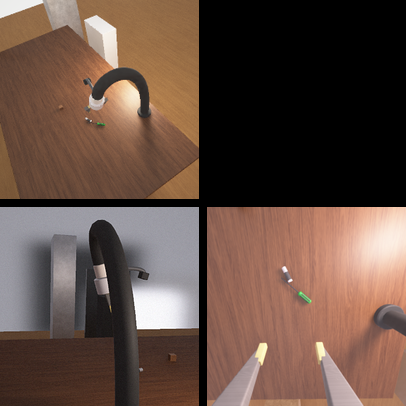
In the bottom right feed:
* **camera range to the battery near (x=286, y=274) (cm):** 32
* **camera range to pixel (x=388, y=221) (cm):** 31
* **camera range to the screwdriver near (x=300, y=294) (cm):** 33
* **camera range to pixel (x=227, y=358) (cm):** 41
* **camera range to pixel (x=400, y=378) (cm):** 145
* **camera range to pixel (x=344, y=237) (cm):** 31
